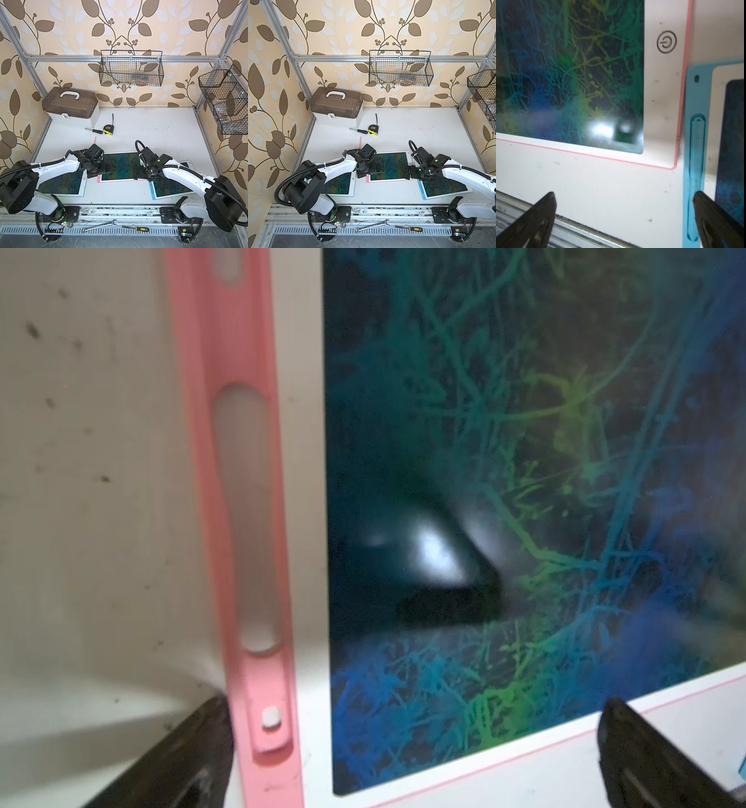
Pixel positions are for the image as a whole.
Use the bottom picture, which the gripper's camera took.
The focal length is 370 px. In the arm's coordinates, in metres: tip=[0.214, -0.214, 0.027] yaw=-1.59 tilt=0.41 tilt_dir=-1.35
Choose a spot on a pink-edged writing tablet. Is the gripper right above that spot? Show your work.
Pink-edged writing tablet: at (577, 435)
Going straight down, the gripper lands at: (395, 672)
Offset right in the image ≈ 0.052 m
Offset up in the image ≈ 0.061 m
Image right, in the arm's axes = (cos(yaw), sin(yaw)) = (cos(-1.59), sin(-1.59)) = (-0.019, -1.000)
Image up, in the arm's axes = (-sin(yaw), cos(yaw)) = (1.000, -0.019)
Move = offset right × image right + offset up × image up = 0.052 × (-0.019, -1.000) + 0.061 × (1.000, -0.019) = (0.060, -0.053) m
Target = tip + move = (0.214, -0.214) + (0.060, -0.053) = (0.274, -0.267) m
Distance to move = √(0.060² + (-0.053)²) = 0.080 m
Lined up (within 0.02 m)? 0.080 ≥ 0.02, so no
